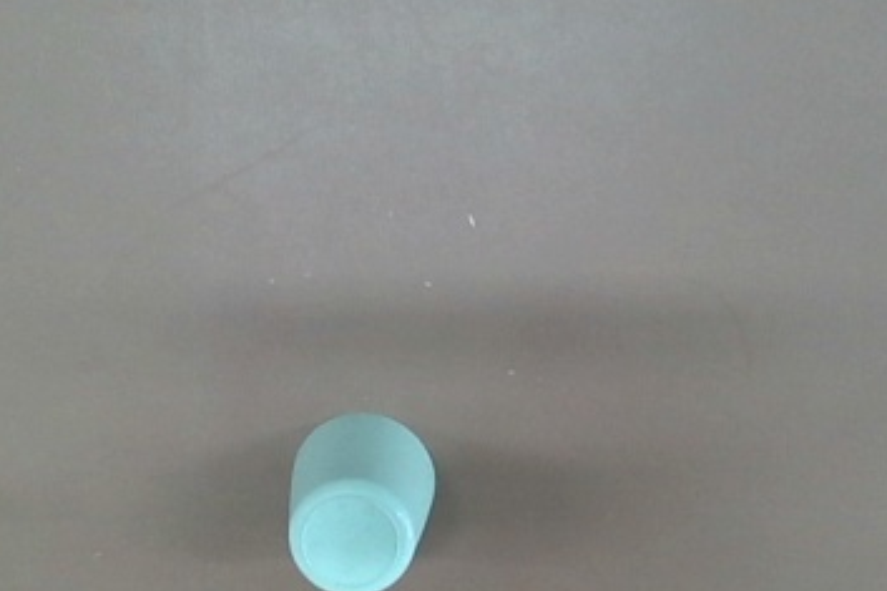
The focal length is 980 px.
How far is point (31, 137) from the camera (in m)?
0.483
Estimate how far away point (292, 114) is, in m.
0.478
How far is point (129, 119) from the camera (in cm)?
48.0
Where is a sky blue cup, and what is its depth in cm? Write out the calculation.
Location: (363, 474)
Edges: (293, 500), (428, 511)
Span in pixels = √((428 - 293)² + (511 - 500)²) = 135 px
True span ≈ 6.6 cm
Distance from the camera = focal length · true span / span in pixels = 980 · 6.6 / 135 = 47.9 cm
